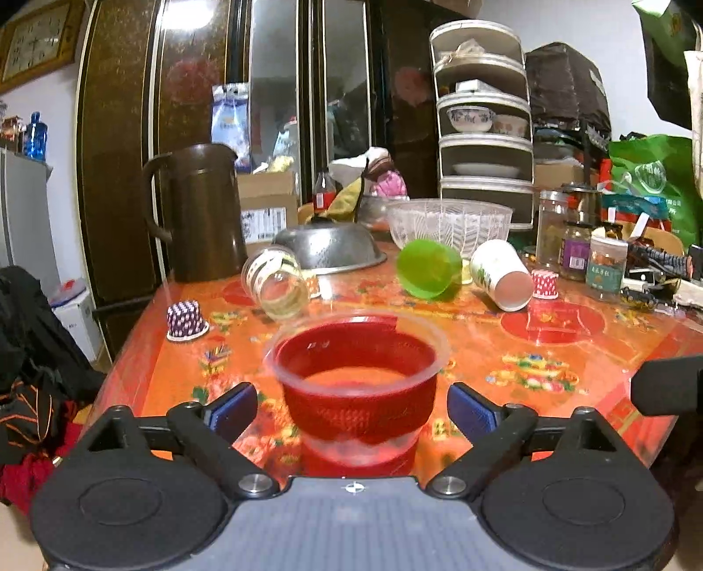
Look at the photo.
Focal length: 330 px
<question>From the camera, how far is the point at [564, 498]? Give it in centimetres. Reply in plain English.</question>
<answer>About 4.6 centimeters from the camera.</answer>
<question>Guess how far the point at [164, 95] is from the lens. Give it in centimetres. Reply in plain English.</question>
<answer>Depth: 84.3 centimeters.</answer>
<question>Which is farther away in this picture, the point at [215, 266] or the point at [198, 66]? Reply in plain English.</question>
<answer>The point at [198, 66] is further.</answer>
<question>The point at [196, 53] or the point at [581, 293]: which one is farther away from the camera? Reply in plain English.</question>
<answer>The point at [196, 53] is the farther one.</answer>
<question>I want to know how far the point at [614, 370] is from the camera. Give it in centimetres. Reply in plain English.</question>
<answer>21.8 centimeters from the camera.</answer>
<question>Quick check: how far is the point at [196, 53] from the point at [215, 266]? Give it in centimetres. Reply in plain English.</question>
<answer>It comes to 97.9 centimeters.</answer>
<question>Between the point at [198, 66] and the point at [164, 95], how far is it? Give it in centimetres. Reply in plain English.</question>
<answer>They're about 16.6 centimeters apart.</answer>
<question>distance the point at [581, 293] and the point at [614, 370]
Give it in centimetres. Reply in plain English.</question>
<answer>Roughly 23.6 centimeters in a straight line.</answer>
